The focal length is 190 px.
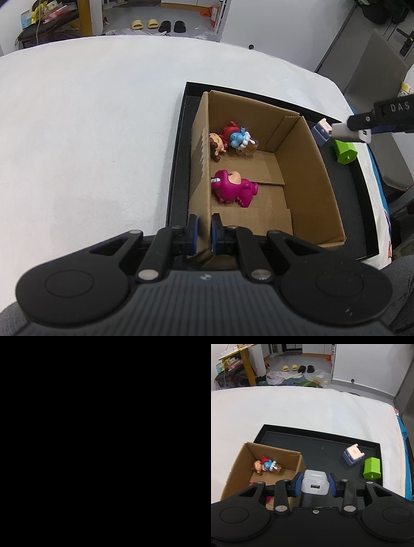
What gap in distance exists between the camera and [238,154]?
29.4 centimetres

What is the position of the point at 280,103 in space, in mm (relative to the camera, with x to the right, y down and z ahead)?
(168, -153, 382)

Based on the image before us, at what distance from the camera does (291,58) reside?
136.3 cm

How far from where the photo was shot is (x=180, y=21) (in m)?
1.409

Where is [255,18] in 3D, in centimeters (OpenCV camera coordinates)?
(38.4, -117.3, 108.1)

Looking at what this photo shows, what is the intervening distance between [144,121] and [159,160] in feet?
0.289

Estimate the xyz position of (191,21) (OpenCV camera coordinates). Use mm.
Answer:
(-139, -1661, 1634)

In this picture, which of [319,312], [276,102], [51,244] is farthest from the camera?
[276,102]

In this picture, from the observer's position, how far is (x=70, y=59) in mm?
398

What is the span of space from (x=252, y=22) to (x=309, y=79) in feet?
3.371

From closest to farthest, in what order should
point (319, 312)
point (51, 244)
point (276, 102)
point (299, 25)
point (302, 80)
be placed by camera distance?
point (319, 312)
point (51, 244)
point (276, 102)
point (302, 80)
point (299, 25)

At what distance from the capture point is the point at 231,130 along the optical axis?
0.267 metres

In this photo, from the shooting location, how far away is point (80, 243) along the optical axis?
8.27 inches

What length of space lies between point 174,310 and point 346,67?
1.685 m

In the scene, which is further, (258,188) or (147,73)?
(147,73)

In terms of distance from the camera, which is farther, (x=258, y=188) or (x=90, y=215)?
(x=258, y=188)

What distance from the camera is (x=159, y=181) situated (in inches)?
10.78

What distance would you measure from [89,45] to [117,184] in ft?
1.759

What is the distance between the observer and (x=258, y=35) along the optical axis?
3.980 ft

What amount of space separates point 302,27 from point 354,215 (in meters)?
1.527

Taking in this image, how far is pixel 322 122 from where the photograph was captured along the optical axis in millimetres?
355

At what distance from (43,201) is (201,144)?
262 mm

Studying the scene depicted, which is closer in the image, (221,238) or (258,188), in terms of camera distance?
(221,238)
